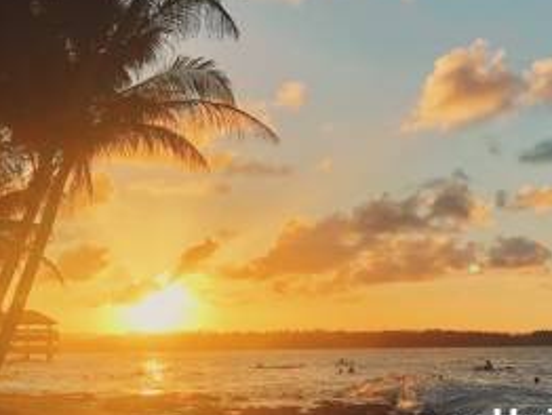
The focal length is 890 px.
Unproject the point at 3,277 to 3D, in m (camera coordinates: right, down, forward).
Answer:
(-6.13, 1.59, 20.17)

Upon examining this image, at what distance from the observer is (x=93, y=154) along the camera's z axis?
21237 mm

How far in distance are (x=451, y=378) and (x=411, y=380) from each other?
622cm

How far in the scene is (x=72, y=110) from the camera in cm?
1932

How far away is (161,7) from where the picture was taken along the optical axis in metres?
20.8

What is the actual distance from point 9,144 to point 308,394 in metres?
29.3

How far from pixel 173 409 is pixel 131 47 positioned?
55.9 ft

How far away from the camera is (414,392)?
4642 centimetres

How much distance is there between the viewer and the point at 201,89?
21692mm

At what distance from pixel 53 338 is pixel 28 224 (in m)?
23.1

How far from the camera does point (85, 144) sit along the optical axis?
67.5ft

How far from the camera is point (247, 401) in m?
40.7

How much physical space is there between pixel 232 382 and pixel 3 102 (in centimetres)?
4849

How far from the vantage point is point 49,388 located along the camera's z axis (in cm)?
4620

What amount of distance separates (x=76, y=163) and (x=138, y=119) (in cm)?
176

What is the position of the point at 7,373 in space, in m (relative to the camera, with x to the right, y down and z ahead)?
(-19.08, 11.88, 63.16)

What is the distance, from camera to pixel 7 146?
20807 millimetres

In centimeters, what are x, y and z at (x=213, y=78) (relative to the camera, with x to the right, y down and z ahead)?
(-148, -304, 2174)

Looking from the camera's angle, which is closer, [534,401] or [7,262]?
[7,262]
